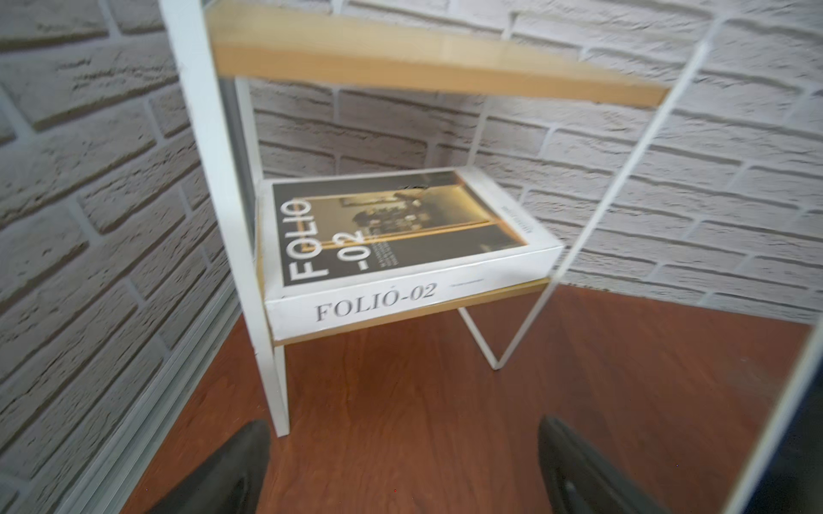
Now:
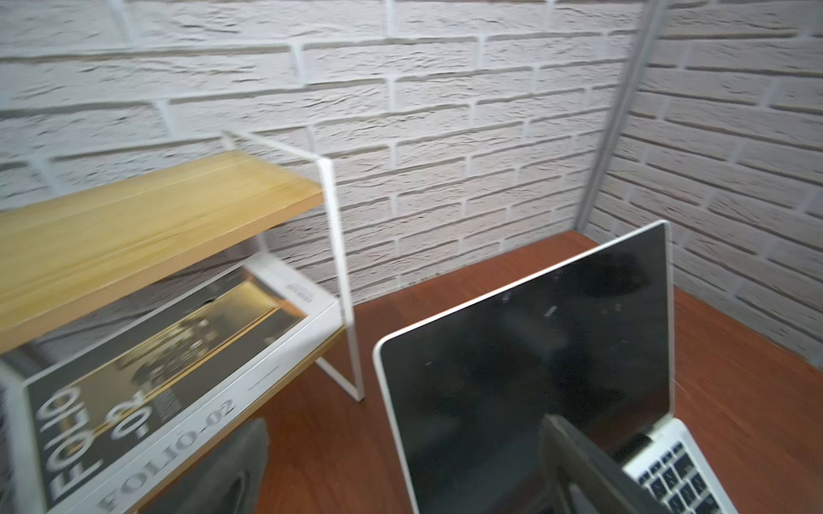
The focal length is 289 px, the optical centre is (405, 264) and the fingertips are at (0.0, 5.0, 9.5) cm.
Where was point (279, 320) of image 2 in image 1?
[492, 234]
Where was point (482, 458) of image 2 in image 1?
out of view
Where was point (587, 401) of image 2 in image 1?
out of view
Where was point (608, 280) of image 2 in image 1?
out of view
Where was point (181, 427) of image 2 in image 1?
[394, 282]
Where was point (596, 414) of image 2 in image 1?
out of view
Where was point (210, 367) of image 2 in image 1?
[423, 244]
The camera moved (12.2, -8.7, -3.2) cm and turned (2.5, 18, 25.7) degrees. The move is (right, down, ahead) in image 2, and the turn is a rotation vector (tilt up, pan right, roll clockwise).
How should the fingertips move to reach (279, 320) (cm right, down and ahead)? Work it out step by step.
Match in image 1: (492, 234)
Lens distortion: small
With the camera's turn undone = (492, 234) rotated by (-2.5, -18, -25.7) degrees = (384, 234)
Shift in x = 384 - 279 = 105 px
Pixels from centre = 384 - 405 = -21 px
Depth = (focal length · move right - pixels from centre · move ahead) / shift = (289 · 12.2 - (-21) · (-3.2)) / 105 = (3525.8 - 67.2) / 105 = 3458.6 / 105 = 32.9 cm
Right of the camera ≈ -14.4 cm
Down from the camera ≈ 5.9 cm
From the fingertips = (right, down, depth) - fingertips = (-14.4, 5.9, 32.9) - (0.0, 5.0, 9.5) = (-14.4, 0.9, 23.4) cm
Between the fingers? no
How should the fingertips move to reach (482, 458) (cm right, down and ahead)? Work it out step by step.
Match in image 1: out of view, so can't triangulate
Depth ≈ 22.1 cm
Right of the camera ≈ 6.0 cm
Down from the camera ≈ 13.8 cm
From the fingertips = (right, down, depth) - fingertips = (6.0, 13.8, 22.1) - (0.0, 5.0, 9.5) = (6.0, 8.8, 12.6) cm
Between the fingers? no
